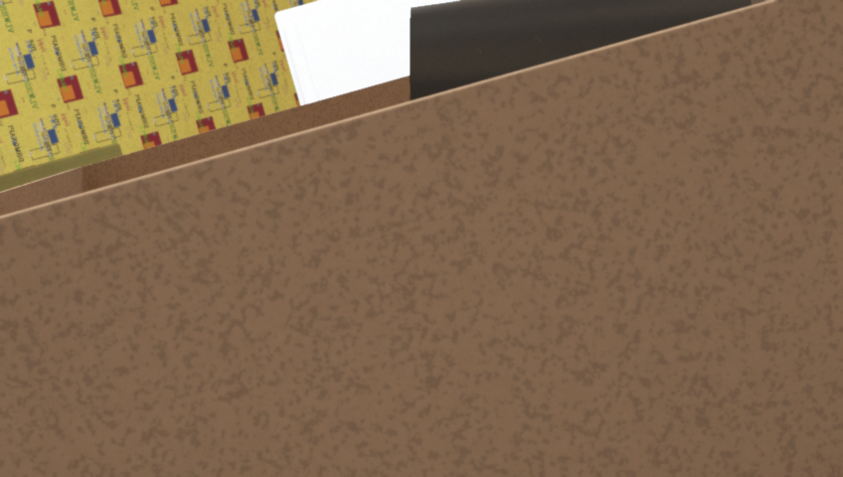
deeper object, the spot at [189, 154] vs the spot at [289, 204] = spot at [189, 154]
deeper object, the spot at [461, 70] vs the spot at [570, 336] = spot at [461, 70]
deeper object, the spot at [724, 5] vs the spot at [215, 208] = spot at [724, 5]
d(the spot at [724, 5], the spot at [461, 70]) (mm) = 78
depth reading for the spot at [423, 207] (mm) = 125
